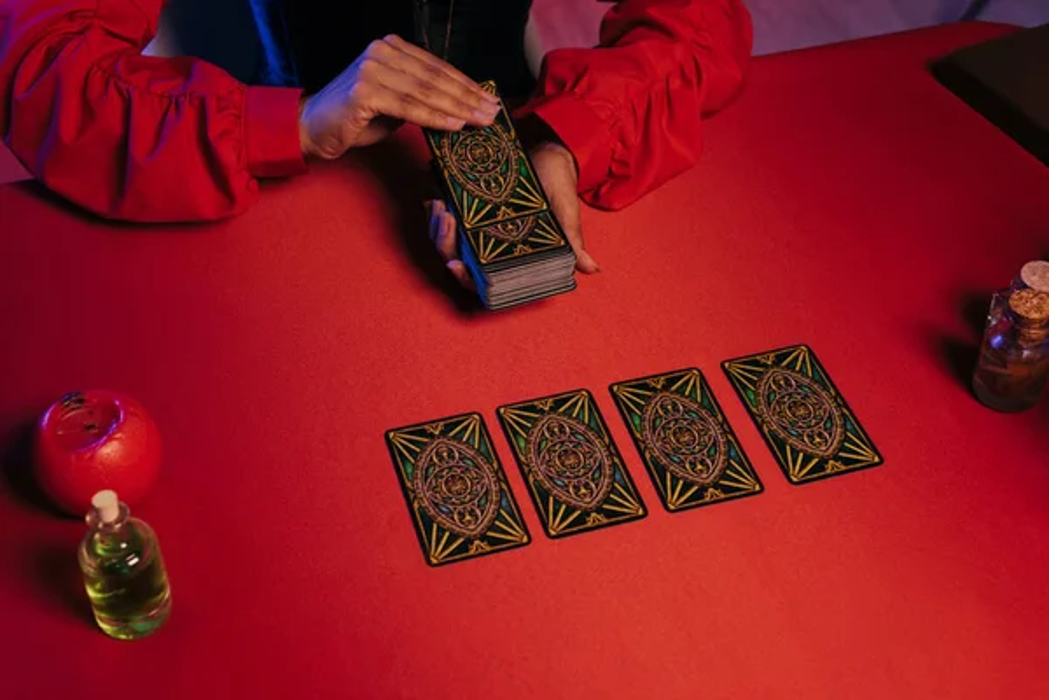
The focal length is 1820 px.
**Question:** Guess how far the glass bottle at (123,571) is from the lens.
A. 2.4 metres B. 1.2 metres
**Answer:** B

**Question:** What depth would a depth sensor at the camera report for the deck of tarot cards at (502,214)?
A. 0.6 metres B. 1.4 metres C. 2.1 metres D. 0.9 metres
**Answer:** B

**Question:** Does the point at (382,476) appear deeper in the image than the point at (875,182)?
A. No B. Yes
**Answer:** A

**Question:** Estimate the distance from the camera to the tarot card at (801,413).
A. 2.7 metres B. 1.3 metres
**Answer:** B

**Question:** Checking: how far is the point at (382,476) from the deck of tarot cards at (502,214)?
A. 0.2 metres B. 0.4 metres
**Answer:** A

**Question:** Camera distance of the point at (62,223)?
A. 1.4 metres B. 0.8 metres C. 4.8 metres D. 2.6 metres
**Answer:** A

